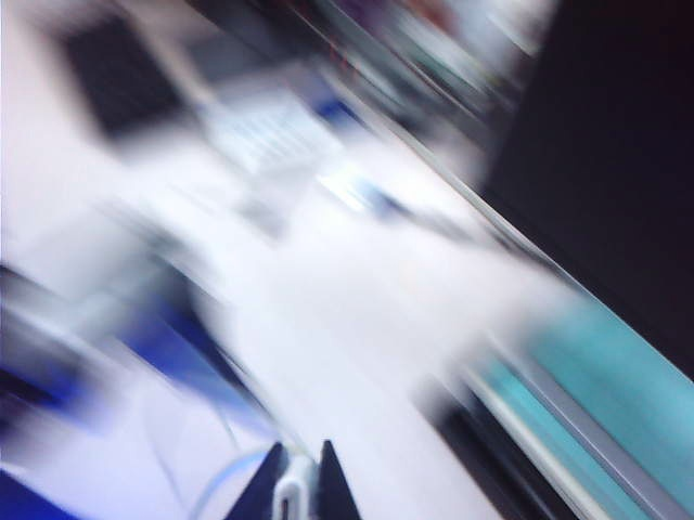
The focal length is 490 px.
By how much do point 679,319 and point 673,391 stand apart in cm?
13.5

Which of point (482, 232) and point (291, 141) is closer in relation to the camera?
point (482, 232)

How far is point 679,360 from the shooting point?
32.4 cm

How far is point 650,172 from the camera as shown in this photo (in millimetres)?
272

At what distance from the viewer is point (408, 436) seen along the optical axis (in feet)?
1.55

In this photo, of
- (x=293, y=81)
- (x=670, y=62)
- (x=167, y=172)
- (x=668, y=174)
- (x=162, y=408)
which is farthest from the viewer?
(x=293, y=81)

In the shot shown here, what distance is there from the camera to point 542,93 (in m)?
0.31

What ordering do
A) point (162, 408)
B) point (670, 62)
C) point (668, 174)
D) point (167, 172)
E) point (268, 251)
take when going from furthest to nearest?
point (167, 172) → point (268, 251) → point (162, 408) → point (668, 174) → point (670, 62)

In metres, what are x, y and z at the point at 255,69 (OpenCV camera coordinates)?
(-0.152, -0.293, 0.769)

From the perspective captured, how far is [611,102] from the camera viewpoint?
0.27 m

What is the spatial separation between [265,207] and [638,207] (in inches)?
17.12

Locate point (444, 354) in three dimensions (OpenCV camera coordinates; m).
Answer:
(0.096, 0.102, 0.520)

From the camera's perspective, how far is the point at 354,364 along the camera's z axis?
50.9 cm

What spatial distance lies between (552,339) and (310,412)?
0.23 metres

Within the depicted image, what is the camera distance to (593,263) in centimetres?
34.2

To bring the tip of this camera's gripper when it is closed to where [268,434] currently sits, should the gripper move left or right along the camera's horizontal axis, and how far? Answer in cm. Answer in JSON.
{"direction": "left", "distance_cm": 7.1}

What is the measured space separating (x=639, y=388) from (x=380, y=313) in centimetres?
25.1

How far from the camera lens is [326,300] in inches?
21.67

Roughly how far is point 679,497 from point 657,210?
0.23m

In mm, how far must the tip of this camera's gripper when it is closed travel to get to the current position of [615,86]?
260

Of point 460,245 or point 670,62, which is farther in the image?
point 460,245

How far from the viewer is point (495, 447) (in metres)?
0.43

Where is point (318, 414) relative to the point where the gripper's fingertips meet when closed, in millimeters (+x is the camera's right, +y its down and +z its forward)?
(-25, 114, 383)

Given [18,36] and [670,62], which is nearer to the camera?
[670,62]

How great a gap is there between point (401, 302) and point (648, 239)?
0.956ft

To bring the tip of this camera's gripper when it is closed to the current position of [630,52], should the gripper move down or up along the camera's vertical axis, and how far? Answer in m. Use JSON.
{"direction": "up", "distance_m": 0.141}

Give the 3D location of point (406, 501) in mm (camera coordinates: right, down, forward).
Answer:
(47, 216, 440)
